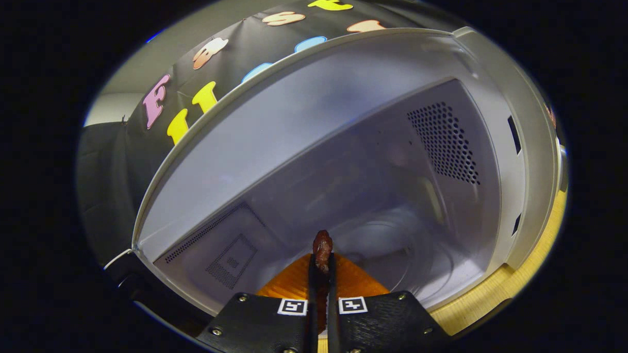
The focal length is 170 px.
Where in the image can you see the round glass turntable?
[416, 252]

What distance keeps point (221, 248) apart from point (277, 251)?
0.127 metres

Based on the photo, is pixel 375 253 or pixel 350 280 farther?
pixel 375 253

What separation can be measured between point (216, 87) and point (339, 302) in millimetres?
712

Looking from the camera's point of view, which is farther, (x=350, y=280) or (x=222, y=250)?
(x=222, y=250)

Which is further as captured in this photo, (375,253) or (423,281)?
(375,253)

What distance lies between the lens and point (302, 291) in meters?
0.075

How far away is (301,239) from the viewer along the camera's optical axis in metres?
0.307

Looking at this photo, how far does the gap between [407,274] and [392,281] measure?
0.063 feet

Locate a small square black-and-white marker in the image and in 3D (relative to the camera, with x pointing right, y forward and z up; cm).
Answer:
(292, 307), at (-1.1, 5.4, -6.8)

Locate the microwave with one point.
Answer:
[524, 164]

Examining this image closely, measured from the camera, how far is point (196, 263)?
139 mm

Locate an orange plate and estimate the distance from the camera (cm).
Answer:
(292, 283), 8.5 cm

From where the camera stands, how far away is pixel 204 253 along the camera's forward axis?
15.7 cm

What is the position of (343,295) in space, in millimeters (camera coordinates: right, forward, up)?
(15, 69, -74)

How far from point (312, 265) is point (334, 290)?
1.46 inches

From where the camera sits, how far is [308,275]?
95mm

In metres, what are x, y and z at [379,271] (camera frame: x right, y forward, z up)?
(0.076, 0.156, -0.126)

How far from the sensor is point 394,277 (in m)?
0.135

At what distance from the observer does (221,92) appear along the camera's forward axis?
46.1 centimetres

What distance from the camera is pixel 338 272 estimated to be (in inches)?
3.76
